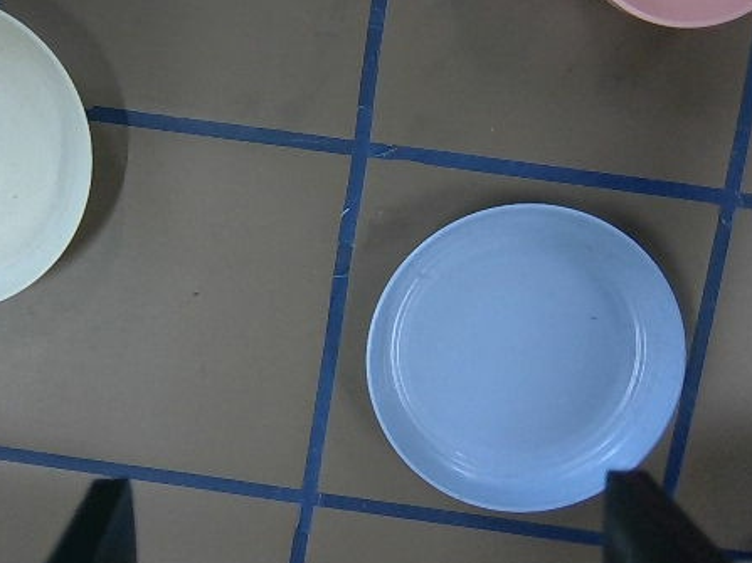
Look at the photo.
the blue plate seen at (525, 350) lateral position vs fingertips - 13 centimetres to the right
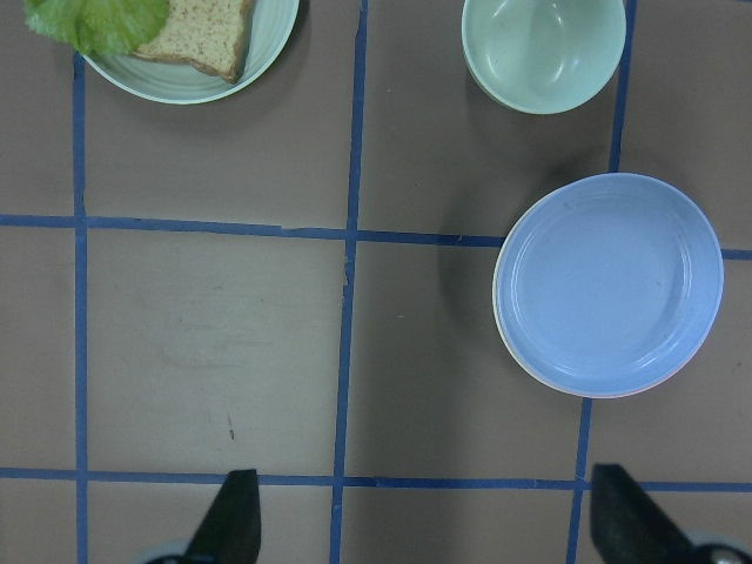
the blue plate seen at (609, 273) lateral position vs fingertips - 20 centimetres to the right
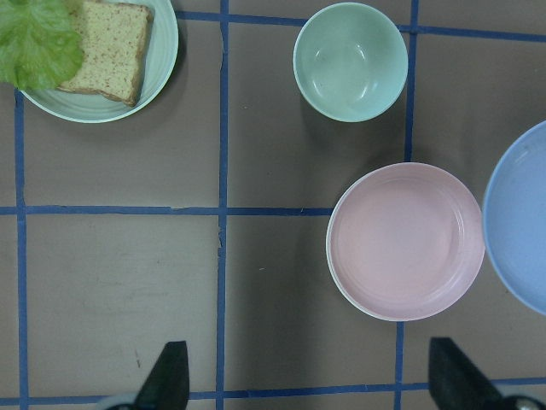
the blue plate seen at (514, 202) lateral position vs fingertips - 23 centimetres to the right
